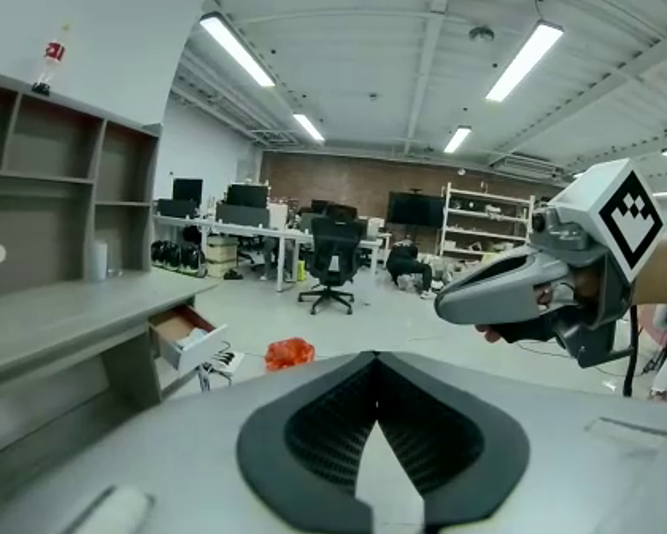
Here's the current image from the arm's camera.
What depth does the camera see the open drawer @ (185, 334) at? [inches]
31.2 in.
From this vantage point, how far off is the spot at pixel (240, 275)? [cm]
348.0 cm.
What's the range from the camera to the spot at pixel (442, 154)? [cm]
441.7 cm.
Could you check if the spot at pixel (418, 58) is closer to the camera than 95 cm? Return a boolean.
False
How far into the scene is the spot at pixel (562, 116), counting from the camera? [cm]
191.2 cm.
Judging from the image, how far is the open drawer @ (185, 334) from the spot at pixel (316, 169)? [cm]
495.6 cm.
